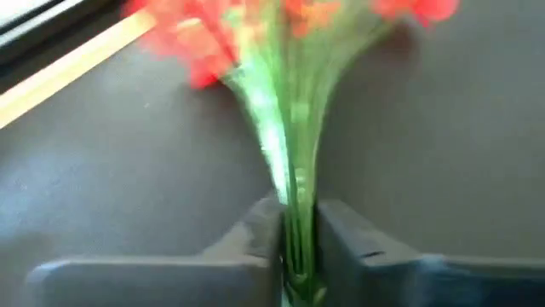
Q: Which sits closer to the camera, the spot at pixel (226, 157) or the spot at pixel (426, 32), in this frame?
a) the spot at pixel (226, 157)
b) the spot at pixel (426, 32)
A: a
Q: Let me know the depth of the spot at pixel (139, 38).
a) 0.10 meters
b) 0.15 meters
A: b
Q: Tell me how much more distant the spot at pixel (523, 129) is than the spot at pixel (277, 157). Roughly is fine.
A: 0.02 meters
